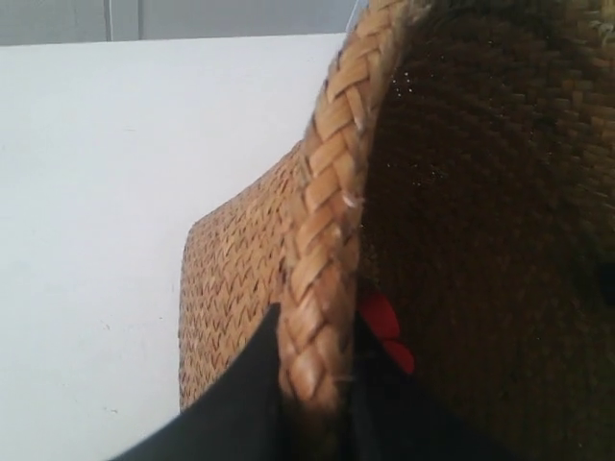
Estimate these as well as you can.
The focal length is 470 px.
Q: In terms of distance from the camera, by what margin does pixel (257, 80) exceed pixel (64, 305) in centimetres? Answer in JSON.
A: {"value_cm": 25.2}
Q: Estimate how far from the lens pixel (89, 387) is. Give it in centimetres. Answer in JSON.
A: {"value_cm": 34.0}
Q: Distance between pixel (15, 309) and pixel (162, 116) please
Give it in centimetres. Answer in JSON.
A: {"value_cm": 25.8}
